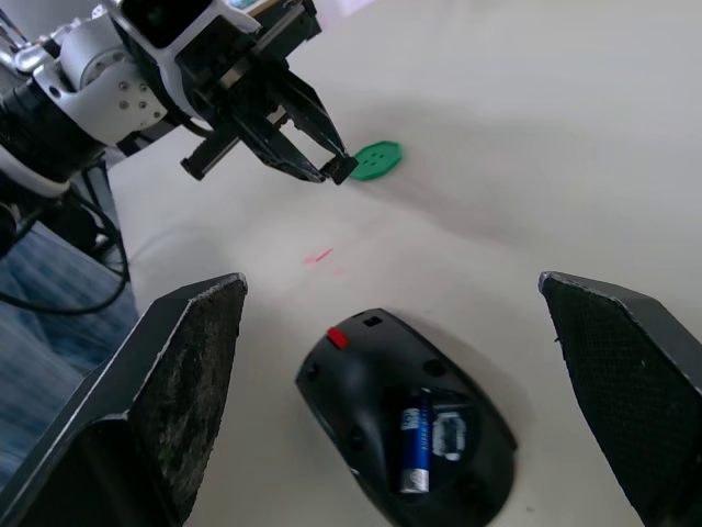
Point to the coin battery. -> Can't see any coin battery
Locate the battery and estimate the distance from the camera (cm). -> 415,448, 15 cm
